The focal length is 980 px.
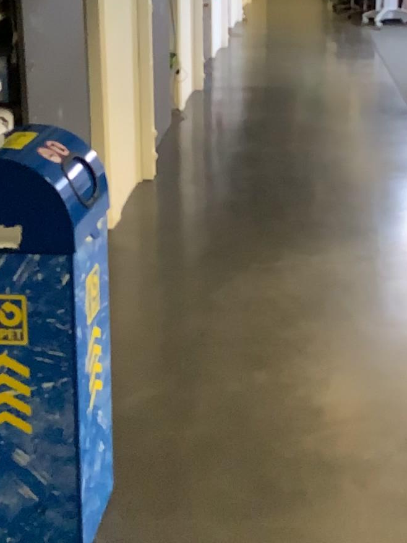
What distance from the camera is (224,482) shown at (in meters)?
2.96

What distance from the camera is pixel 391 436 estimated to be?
3.17 m

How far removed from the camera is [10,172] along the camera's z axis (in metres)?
2.28

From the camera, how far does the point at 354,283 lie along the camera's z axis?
441 cm

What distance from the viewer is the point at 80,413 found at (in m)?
2.50

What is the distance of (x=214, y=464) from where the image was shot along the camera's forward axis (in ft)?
10.0

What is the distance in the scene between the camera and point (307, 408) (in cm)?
336
